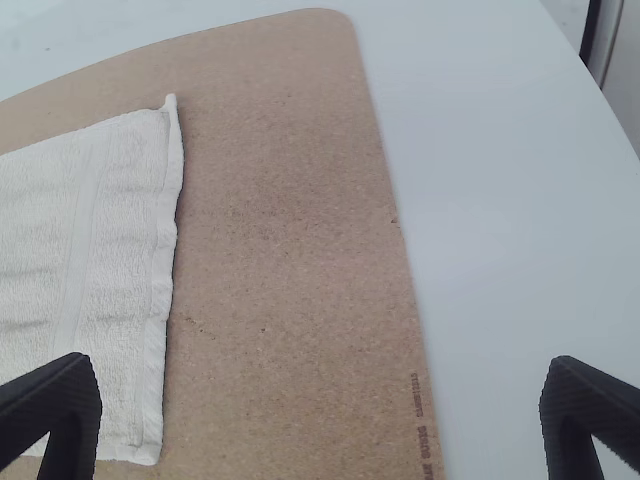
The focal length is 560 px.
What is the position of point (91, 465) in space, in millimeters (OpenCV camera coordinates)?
(-47, 42, 92)

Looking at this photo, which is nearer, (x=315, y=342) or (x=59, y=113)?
(x=315, y=342)

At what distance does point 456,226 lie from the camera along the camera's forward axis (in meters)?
0.319

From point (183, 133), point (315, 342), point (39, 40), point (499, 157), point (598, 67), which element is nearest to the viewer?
point (315, 342)

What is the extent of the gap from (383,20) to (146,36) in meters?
0.225

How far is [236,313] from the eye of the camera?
31.1cm

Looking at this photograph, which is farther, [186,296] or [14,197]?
[14,197]

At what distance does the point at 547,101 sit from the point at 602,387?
1.088ft

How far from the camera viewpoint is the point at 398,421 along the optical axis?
268mm

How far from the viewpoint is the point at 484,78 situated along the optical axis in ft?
1.231

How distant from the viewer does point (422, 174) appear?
341 mm

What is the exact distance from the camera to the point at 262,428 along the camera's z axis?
0.276 m

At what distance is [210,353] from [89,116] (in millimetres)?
252

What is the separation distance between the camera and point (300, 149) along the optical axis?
363 millimetres

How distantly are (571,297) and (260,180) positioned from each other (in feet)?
0.683

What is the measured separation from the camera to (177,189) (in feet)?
1.173

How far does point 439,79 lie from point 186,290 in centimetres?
23.1

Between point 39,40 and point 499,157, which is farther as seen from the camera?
point 39,40

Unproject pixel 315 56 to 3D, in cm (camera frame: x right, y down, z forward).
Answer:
(-0.9, -15.3, 40.8)

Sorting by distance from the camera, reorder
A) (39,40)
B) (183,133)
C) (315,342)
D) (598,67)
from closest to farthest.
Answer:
1. (315,342)
2. (183,133)
3. (39,40)
4. (598,67)

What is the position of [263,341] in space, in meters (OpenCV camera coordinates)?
(-0.035, 0.049, 0.301)

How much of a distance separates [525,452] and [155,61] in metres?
0.418

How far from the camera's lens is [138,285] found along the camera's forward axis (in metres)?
0.325
